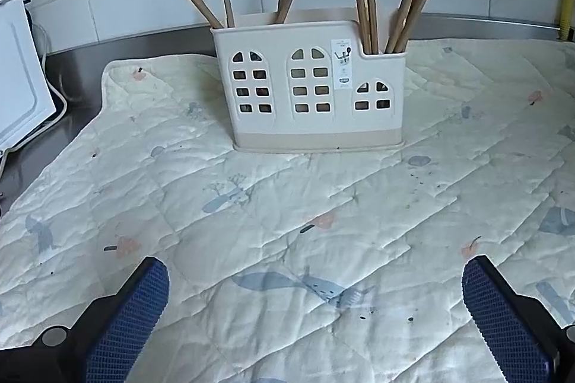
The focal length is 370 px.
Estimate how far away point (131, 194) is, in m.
0.355
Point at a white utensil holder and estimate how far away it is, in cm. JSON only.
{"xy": [302, 85], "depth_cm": 35.7}
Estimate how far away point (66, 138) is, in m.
0.523
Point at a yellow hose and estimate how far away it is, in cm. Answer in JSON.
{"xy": [569, 7], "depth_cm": 39.7}
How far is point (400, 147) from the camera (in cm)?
39.1
